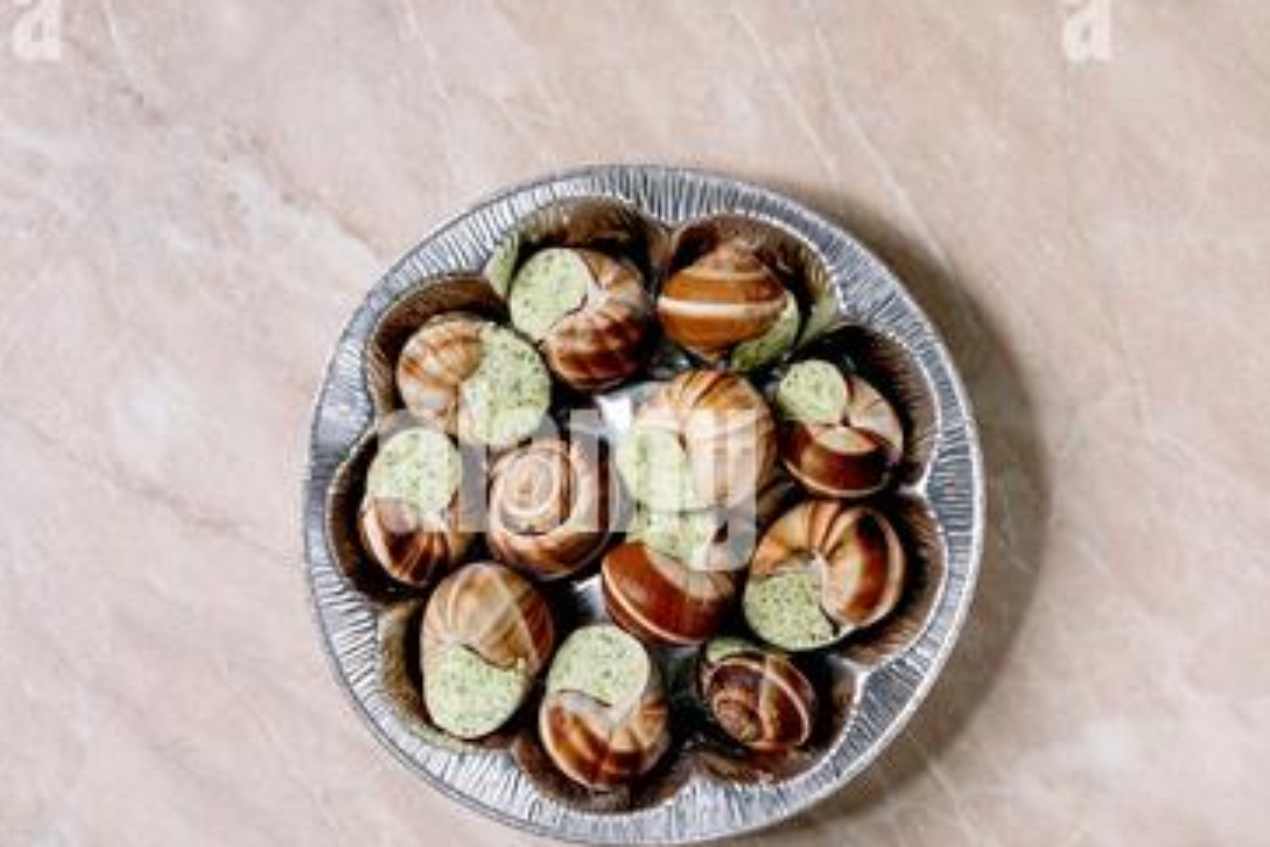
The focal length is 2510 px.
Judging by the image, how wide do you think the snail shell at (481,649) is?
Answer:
About 0.031 m.
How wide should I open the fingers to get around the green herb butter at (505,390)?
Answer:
About 0.021 m.
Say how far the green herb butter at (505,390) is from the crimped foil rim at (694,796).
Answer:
About 0.110 m.
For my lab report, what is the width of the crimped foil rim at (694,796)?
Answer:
About 0.166 m.
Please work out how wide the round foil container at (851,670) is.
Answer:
About 0.165 m.
